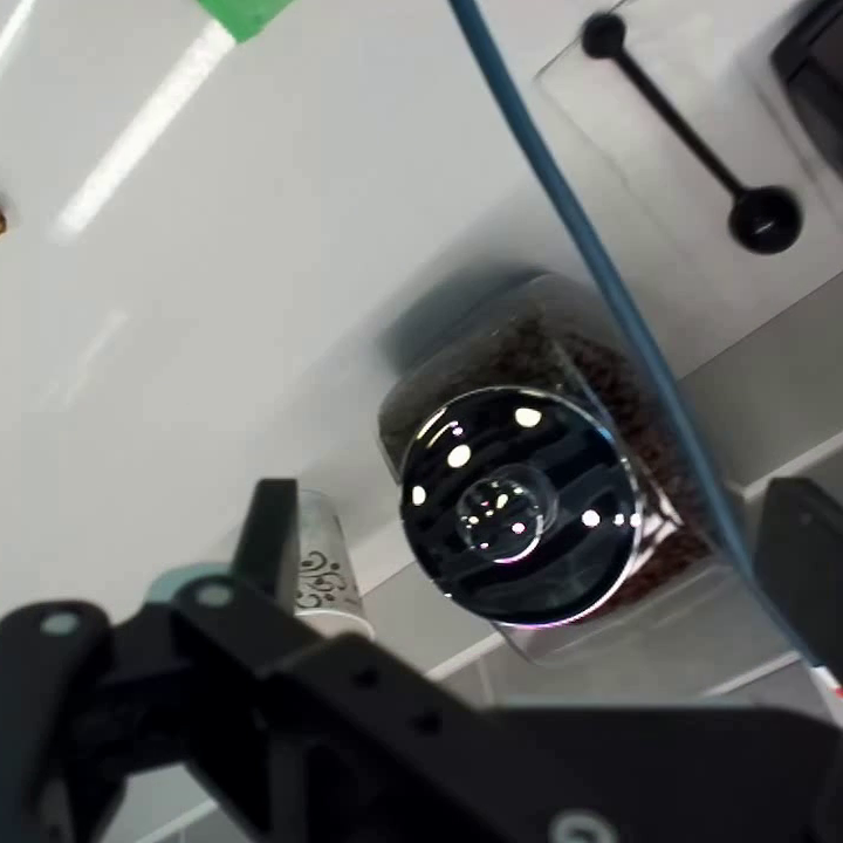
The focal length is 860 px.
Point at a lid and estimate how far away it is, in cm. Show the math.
Location: (516, 478)
Opposite edges: (401, 506), (639, 506)
Span in pixels = 639 - 401 = 238 px
Physical span ~ 12.3 cm
Distance = focal length * physical span / span in pixels = 860 * 12.3 / 238 = 44.4 cm
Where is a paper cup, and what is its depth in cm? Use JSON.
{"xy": [329, 601], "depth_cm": 57.9}
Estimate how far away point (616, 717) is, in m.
0.094
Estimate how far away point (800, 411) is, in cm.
55.3
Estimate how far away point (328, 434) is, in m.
0.609
